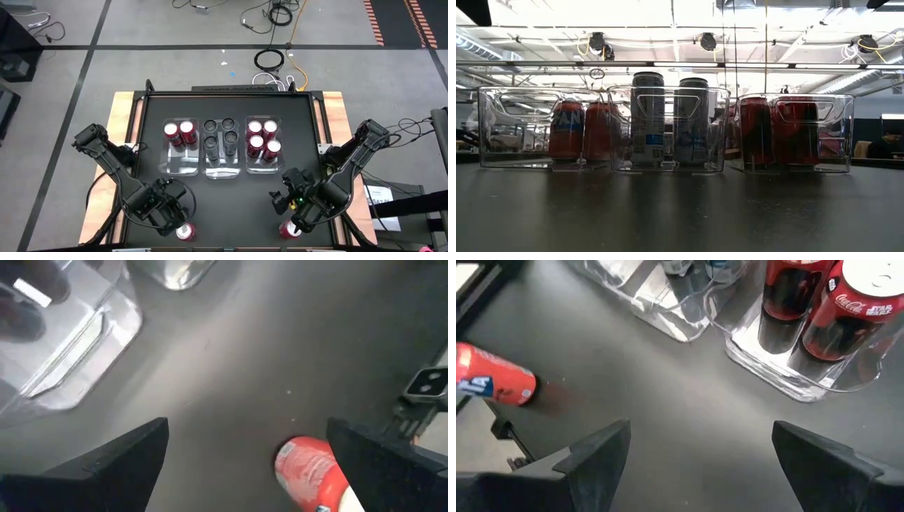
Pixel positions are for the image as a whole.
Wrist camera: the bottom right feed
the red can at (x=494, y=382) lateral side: Left.
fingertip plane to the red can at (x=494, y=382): 21.1 cm.
